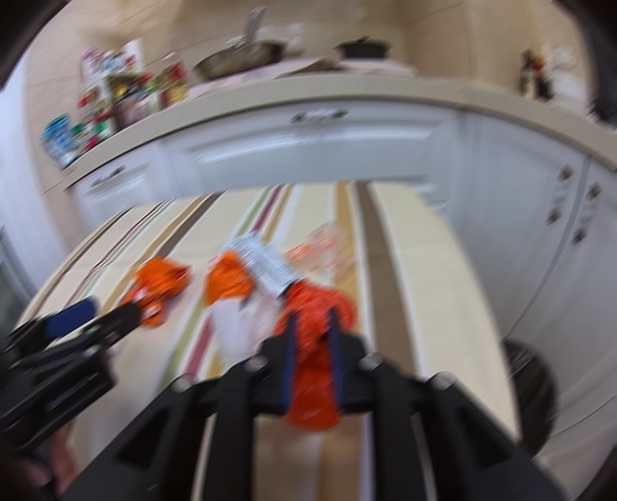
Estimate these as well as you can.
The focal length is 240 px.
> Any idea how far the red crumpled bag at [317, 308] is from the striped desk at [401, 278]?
0.12 m
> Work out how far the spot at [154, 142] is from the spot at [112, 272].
0.36 m
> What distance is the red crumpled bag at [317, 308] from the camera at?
0.12 m
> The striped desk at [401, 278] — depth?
0.21 m
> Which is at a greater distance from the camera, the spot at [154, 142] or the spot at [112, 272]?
the spot at [154, 142]
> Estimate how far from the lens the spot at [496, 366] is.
0.12 m
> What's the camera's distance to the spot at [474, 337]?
0.15 m
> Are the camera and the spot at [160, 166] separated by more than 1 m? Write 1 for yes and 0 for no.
0
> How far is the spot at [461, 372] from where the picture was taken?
0.13 m
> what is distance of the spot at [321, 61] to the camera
0.42 m
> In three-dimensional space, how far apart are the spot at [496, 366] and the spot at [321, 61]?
0.64 m
